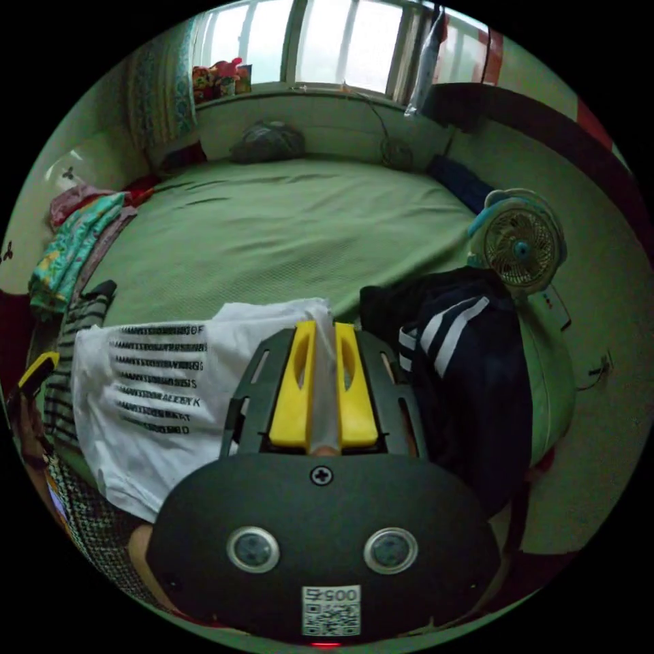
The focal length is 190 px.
(1) Say the depth of point (459,234).
Solution: Roughly 475 mm.
(2) Which sits closer to the camera, point (350,431) or point (379,278), in this frame?
Solution: Point (350,431) is closer.
(3) dist point (406,304) to point (379,278)?
Solution: Roughly 153 mm in a straight line.
